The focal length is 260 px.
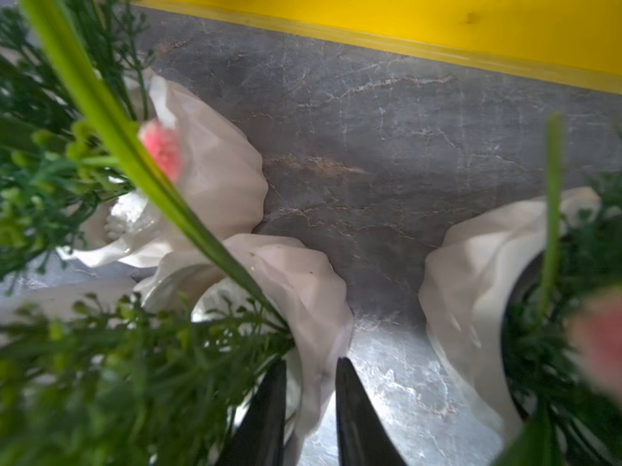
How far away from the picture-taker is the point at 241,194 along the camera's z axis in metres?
0.146

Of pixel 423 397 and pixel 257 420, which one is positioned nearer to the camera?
pixel 257 420

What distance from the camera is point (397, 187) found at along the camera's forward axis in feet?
0.509

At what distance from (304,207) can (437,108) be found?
0.095 meters

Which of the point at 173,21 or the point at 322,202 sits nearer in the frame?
the point at 322,202

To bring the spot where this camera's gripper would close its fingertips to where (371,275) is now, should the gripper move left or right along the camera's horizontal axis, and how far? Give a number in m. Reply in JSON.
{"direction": "right", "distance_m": 0.036}

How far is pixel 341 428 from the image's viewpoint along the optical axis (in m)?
0.074

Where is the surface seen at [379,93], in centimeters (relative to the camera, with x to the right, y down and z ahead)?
(4.2, -8.0, 15.9)

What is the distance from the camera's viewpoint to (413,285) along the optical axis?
151mm

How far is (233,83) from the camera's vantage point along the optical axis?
0.606 feet

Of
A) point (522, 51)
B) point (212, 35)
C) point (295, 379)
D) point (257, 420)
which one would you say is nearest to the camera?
point (257, 420)

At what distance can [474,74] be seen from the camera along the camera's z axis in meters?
0.146

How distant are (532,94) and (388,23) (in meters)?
0.087

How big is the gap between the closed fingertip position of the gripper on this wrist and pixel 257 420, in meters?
0.032

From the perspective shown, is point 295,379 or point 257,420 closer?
point 257,420

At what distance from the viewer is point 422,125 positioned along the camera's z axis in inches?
6.00

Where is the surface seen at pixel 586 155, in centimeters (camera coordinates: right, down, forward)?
(14.0, -3.7, 13.2)

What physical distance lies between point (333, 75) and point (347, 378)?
161 mm

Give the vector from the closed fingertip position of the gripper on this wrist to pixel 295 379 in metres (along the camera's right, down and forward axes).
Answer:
(-0.006, 0.004, 0.005)

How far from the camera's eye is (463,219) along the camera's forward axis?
0.146m

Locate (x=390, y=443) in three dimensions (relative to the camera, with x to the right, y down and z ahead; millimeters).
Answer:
(19, 46, 62)

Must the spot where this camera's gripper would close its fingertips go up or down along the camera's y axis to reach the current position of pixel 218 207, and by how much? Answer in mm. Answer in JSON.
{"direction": "up", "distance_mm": 61}

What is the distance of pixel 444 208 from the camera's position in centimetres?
14.8

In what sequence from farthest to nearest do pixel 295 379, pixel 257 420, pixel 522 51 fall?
pixel 522 51
pixel 295 379
pixel 257 420

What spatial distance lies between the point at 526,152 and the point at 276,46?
0.164 m

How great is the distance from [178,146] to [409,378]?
16.2 centimetres

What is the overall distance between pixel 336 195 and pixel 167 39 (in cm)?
18.0
